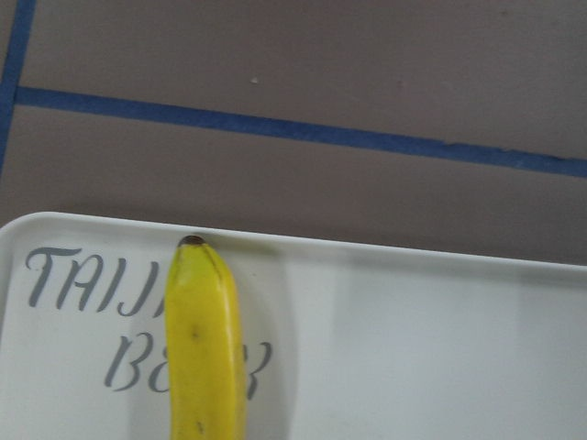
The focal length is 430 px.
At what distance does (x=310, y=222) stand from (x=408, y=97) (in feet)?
0.284

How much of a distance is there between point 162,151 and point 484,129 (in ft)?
0.568

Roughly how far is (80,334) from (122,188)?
0.251 ft

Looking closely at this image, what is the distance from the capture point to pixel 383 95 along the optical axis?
231mm

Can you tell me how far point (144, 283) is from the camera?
217mm

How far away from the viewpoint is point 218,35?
23.0 cm

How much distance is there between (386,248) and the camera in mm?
218

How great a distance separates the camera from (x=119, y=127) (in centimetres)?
22.4

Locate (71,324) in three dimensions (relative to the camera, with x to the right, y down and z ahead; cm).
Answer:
(-11.2, 5.2, 21.4)

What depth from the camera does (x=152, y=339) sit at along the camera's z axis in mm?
215

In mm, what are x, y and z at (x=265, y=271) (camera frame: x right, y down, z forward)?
(-15, 25, 220)

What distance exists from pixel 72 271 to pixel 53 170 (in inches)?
2.13

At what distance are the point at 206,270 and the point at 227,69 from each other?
0.111m

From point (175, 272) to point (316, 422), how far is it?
104 mm

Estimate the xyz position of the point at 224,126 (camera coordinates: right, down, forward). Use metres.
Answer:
(-0.037, -0.051, 0.227)

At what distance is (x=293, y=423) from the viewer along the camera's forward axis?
0.706 feet

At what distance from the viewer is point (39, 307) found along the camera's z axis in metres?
0.214

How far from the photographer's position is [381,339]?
0.220 m
